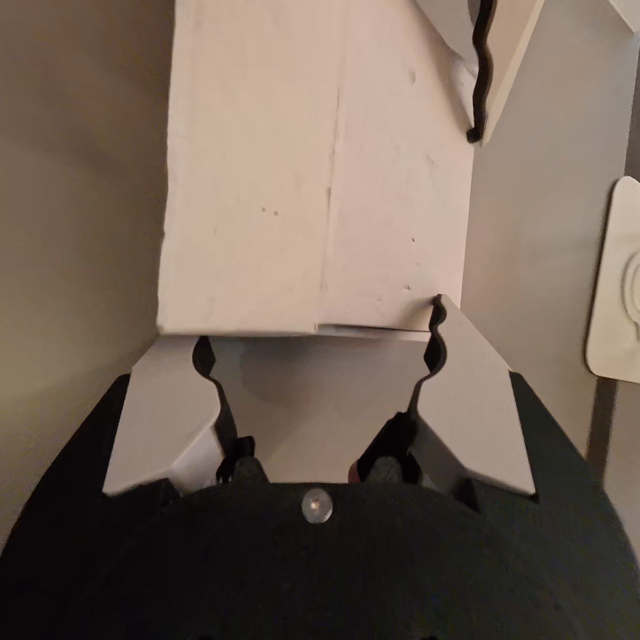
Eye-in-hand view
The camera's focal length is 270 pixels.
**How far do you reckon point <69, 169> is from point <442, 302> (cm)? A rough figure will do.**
Estimated: 19 cm.

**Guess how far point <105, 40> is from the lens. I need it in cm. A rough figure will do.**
It's about 14 cm away.

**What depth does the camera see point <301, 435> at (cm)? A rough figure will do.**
Roughly 18 cm.

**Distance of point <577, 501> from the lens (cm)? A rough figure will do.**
It's about 5 cm away.

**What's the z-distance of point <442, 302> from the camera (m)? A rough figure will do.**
Estimated at 0.12 m.

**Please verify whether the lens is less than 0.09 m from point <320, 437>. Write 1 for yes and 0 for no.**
0

